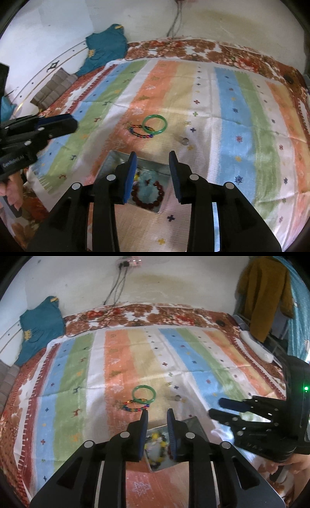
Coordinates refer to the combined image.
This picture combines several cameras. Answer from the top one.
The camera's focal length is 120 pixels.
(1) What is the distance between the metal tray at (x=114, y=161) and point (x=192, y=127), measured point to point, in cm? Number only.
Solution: 22.2
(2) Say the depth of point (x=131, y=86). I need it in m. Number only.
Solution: 0.493
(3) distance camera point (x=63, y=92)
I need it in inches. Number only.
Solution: 24.5
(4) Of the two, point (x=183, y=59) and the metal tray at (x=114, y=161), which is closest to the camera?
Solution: metal tray at (x=114, y=161)
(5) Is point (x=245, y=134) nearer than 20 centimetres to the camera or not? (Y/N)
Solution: N
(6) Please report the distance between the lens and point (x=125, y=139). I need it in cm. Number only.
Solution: 33.3
